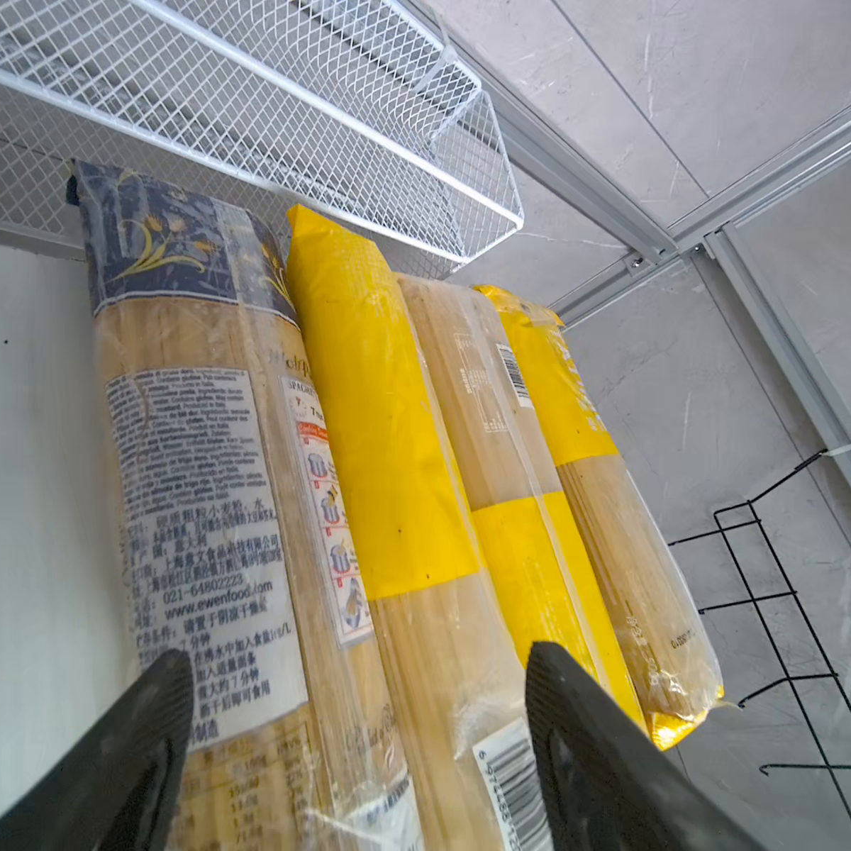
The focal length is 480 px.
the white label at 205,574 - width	40 mm
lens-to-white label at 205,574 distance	122 mm
